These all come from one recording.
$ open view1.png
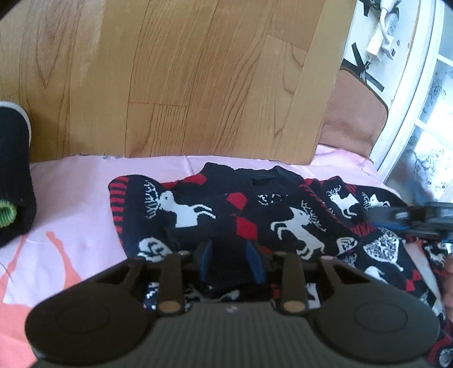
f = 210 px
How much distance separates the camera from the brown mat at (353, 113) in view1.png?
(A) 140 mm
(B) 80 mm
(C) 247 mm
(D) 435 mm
D
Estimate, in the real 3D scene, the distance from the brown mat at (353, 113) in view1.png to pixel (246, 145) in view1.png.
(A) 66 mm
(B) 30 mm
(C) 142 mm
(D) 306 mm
D
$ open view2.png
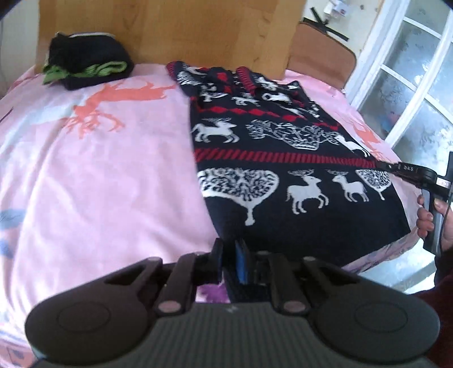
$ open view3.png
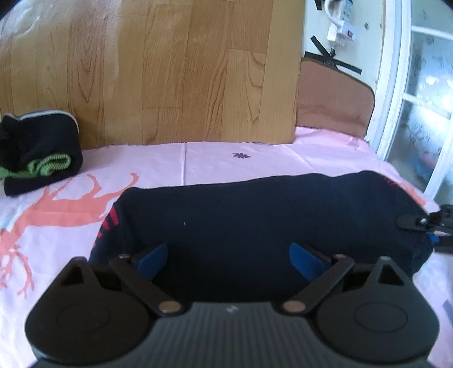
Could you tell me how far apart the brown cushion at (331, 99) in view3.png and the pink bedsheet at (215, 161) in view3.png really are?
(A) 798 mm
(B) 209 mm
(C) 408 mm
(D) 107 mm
C
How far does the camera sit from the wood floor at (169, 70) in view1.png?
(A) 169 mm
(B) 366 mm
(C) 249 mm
C
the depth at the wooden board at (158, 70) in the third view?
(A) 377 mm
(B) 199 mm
A
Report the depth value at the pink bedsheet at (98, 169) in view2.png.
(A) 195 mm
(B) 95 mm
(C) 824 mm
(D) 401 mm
A
